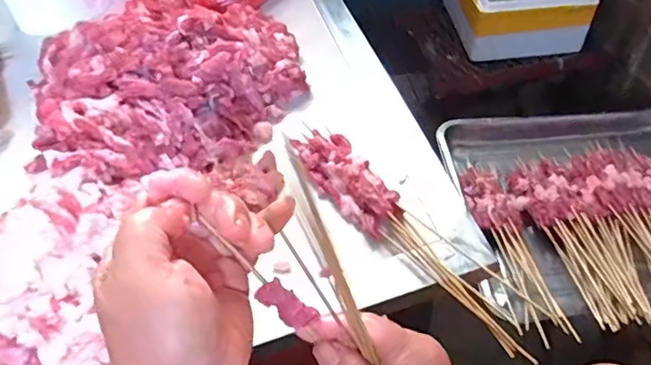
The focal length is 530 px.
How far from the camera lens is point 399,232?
46.5 centimetres

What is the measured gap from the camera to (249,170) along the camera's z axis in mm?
517

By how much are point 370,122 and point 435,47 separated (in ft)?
1.688

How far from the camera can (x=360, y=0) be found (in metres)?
1.218

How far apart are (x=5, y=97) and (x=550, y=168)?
2.204 feet

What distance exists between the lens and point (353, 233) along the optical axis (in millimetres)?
486

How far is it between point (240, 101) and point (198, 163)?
8.3 cm

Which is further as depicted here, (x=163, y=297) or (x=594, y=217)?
(x=594, y=217)

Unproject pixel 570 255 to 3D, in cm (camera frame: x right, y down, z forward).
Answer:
(30.1, 9.1, 63.0)

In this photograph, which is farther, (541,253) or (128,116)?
(541,253)

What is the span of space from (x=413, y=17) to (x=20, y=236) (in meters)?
0.894

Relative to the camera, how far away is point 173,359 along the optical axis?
25.9 centimetres

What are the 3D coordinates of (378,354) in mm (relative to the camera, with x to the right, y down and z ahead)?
(33, 102, 323)

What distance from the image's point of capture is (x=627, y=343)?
2.153 feet

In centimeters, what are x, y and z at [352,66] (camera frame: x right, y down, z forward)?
(3.4, -13.9, 63.1)

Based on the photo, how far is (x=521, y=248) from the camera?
64.2 centimetres

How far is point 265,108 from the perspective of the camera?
574 mm

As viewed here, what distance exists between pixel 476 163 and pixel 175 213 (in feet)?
1.826

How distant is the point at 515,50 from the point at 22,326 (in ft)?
2.816

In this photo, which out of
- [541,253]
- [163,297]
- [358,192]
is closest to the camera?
[163,297]

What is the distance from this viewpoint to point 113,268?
0.268 metres

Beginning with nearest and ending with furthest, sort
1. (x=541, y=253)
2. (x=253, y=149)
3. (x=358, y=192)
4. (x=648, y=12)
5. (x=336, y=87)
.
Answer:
(x=358, y=192)
(x=253, y=149)
(x=336, y=87)
(x=541, y=253)
(x=648, y=12)

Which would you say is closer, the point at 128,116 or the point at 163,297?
the point at 163,297
